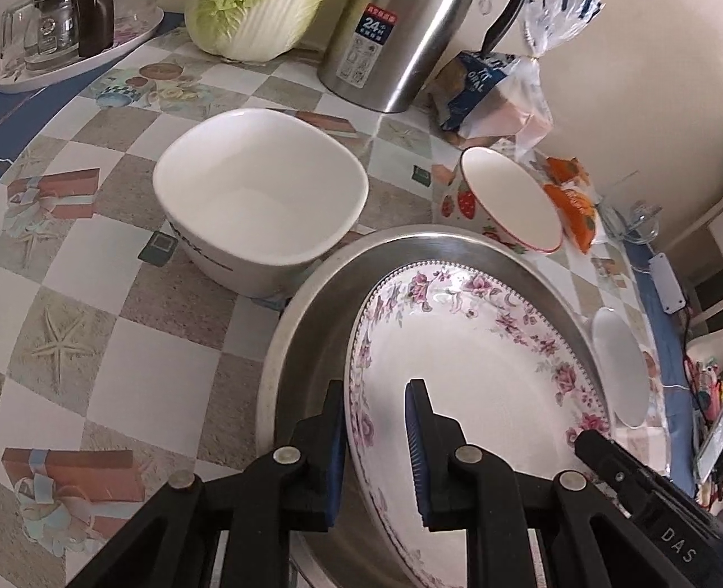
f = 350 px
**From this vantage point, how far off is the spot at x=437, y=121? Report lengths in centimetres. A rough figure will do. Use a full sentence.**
Judging by eye, the spot at x=437, y=121 is 39 centimetres from the camera.

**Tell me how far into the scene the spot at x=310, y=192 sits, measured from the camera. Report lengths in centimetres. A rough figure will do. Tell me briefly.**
The spot at x=310, y=192 is at a depth of 22 centimetres.

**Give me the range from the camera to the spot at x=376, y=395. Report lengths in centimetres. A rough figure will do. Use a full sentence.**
From where the picture was taken, the spot at x=376, y=395 is about 14 centimetres away.

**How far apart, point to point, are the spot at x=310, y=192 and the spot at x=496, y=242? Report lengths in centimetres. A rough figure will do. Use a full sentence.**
As the crow flies, the spot at x=310, y=192 to the spot at x=496, y=242 is 13 centimetres.

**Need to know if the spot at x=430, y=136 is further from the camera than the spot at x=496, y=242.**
Yes.

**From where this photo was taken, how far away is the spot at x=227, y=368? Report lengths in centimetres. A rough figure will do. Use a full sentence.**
The spot at x=227, y=368 has a depth from the camera of 18 centimetres.

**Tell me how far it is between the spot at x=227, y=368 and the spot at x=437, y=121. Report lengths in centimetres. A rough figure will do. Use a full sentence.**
The segment joining the spot at x=227, y=368 and the spot at x=437, y=121 has a length of 38 centimetres.

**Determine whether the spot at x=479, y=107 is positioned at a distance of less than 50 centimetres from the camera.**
Yes.

